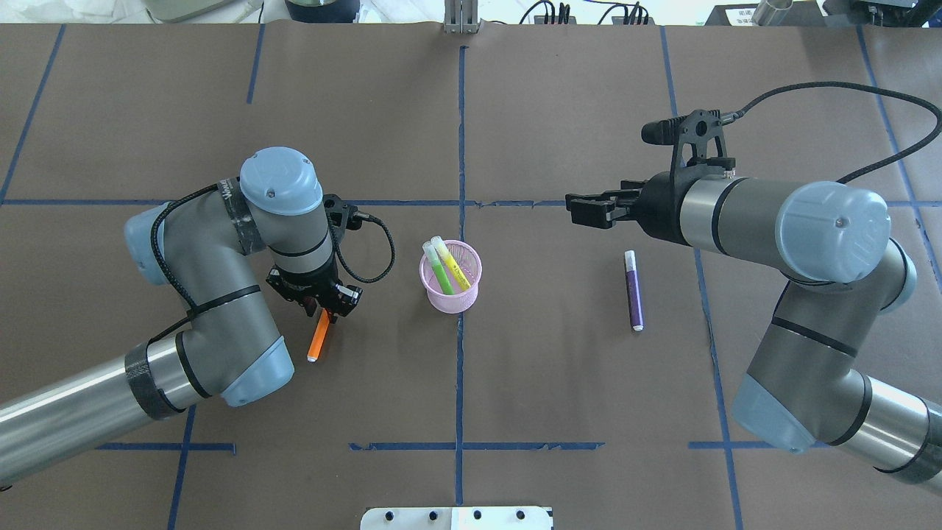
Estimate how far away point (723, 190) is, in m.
0.468
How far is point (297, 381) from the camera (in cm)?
78.8
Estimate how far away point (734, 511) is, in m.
0.730
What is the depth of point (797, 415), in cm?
46.3
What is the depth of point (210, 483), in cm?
73.4
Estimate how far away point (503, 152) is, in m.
0.935
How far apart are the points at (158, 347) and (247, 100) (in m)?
0.612
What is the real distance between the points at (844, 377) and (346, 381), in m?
0.627
